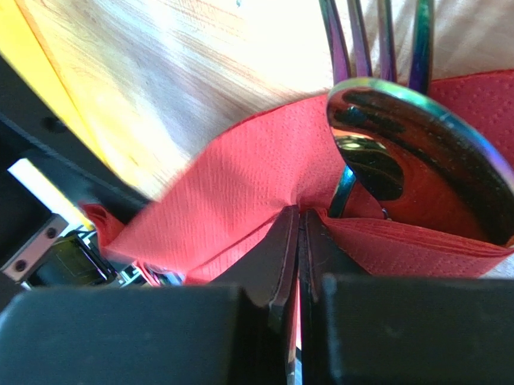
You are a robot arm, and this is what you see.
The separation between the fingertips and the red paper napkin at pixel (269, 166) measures 2.8 cm.
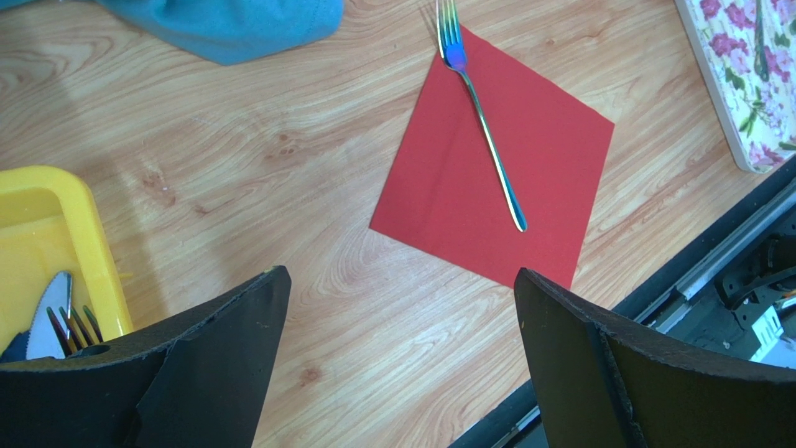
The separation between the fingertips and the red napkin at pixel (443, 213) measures 19.8 cm.
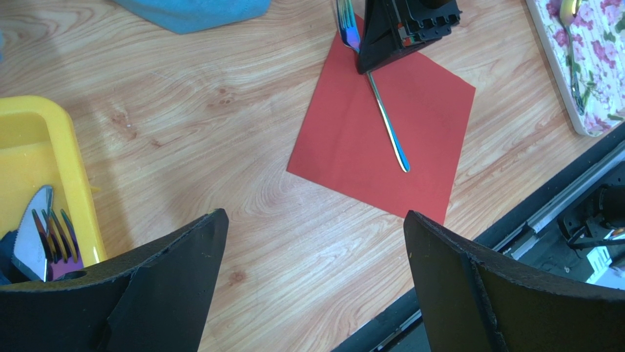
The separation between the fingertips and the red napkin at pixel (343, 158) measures 20.1 cm.
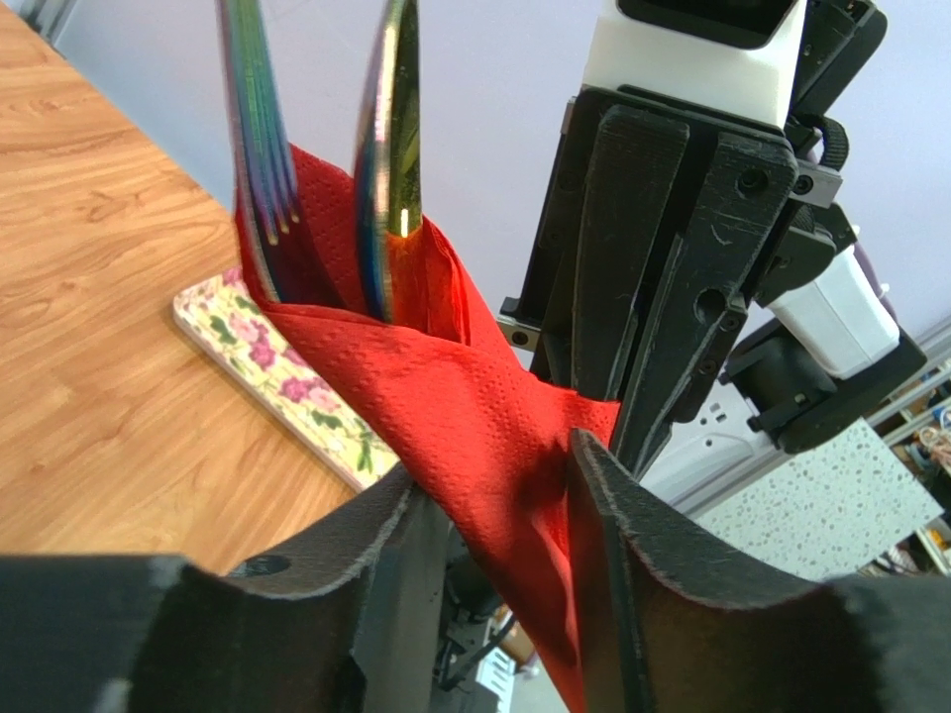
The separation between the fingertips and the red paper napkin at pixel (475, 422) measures 2.9 cm.
